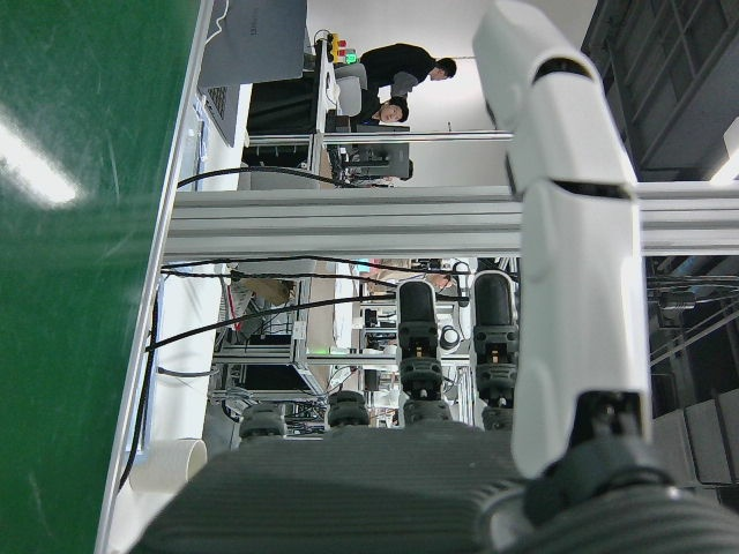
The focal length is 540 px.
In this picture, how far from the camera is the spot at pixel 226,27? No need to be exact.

Approximately 112 cm

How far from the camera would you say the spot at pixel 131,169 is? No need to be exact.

Approximately 30 cm

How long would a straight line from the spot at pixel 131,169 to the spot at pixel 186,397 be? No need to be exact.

Approximately 84 cm

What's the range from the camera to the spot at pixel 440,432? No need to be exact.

Approximately 12 cm

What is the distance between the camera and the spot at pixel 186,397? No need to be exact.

Approximately 105 cm

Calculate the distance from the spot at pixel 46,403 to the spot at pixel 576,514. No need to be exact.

Approximately 22 cm

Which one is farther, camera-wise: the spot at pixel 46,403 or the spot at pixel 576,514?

The spot at pixel 46,403

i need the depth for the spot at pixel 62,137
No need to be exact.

Approximately 23 cm

